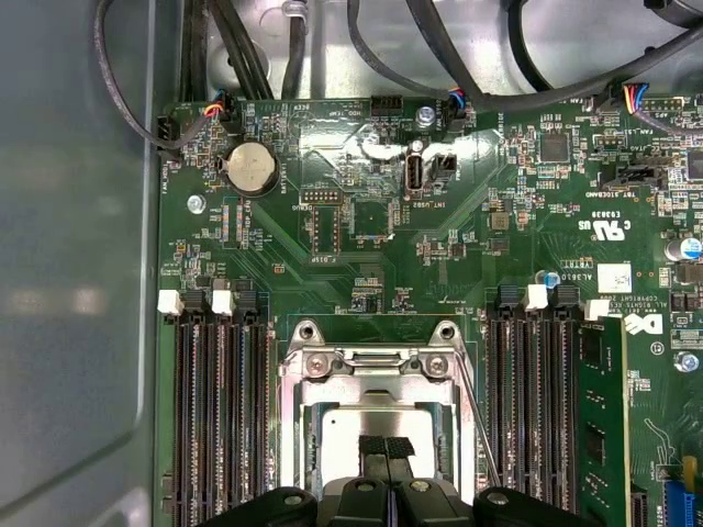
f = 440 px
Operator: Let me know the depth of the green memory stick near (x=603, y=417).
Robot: Seen from the camera, the green memory stick near (x=603, y=417) lies at a depth of 5.8 in.
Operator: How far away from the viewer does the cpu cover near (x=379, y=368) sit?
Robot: From the viewpoint of this photo, the cpu cover near (x=379, y=368) is 6.6 in away.
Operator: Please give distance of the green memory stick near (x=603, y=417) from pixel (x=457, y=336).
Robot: The 3D distance between the green memory stick near (x=603, y=417) and pixel (x=457, y=336) comes to 2.2 in.
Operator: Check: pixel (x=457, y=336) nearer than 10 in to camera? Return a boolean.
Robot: True
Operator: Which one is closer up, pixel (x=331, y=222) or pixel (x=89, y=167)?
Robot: Of pixel (x=89, y=167) and pixel (x=331, y=222), the one nearer the lens is pixel (x=89, y=167).
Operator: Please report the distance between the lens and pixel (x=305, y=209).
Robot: In camera coordinates, pixel (x=305, y=209) has a depth of 7.0 in.
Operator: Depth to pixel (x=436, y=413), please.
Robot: The depth of pixel (x=436, y=413) is 6.5 in.
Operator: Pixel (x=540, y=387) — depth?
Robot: From the lens, pixel (x=540, y=387) is about 6.6 in away.
